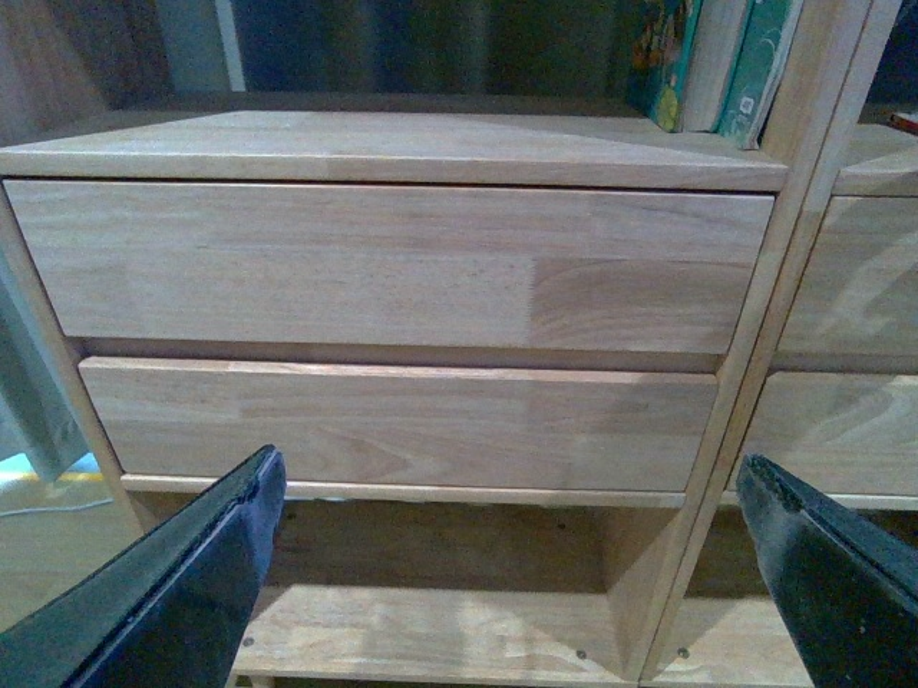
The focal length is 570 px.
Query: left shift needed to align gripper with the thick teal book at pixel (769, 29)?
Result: Nope.
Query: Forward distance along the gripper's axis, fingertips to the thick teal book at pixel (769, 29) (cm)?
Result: About 37.0 centimeters.
